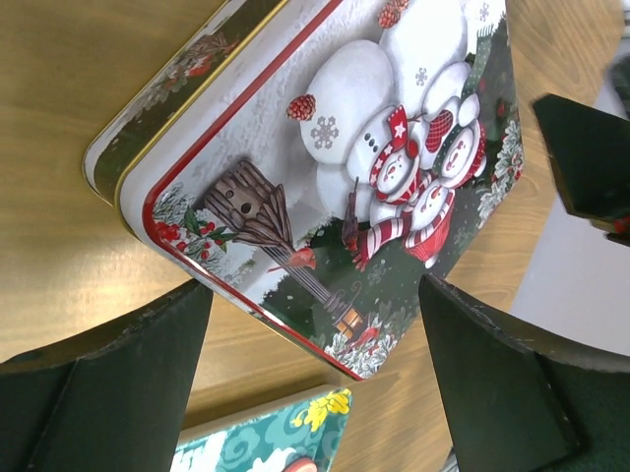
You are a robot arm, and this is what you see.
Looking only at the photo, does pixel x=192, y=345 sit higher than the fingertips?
no
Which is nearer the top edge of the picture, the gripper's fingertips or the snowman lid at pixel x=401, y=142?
the snowman lid at pixel x=401, y=142
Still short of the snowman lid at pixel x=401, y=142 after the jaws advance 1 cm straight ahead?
yes
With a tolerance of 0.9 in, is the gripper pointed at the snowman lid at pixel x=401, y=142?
no
